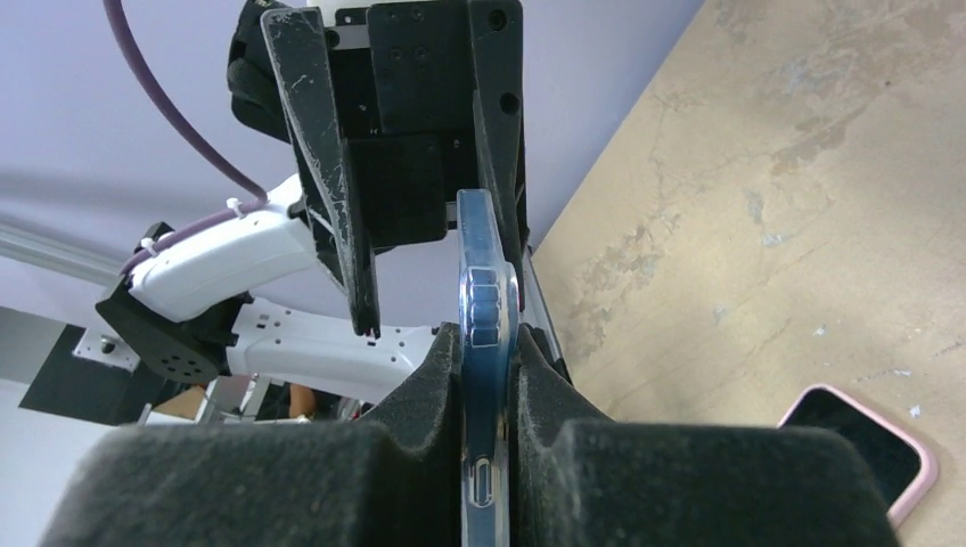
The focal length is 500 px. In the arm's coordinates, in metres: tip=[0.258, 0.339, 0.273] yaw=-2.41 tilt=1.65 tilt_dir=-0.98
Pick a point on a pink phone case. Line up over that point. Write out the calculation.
Pink phone case: pixel (924, 481)
Spot straight below the gripper: (955, 509)
Gap right in the picture ≈ -0.001 m
Gap up in the picture ≈ 0.012 m
Picture right, in the arm's axes = (cos(yaw), sin(yaw)) = (cos(-2.41), sin(-2.41)) = (-0.744, -0.668)
Picture up, in the arm's axes = (-sin(yaw), cos(yaw)) = (0.668, -0.744)
Move = gap right × picture right + gap up × picture up = -0.001 × (-0.744, -0.668) + 0.012 × (0.668, -0.744) = (0.009, -0.008) m
Goal = tip + move = (0.258, 0.339) + (0.009, -0.008) = (0.267, 0.331) m
Length of the move = √(0.009² + (-0.008)²) = 0.012 m
Lined up already (within 0.02 m)? 0.012 < 0.02, so yes
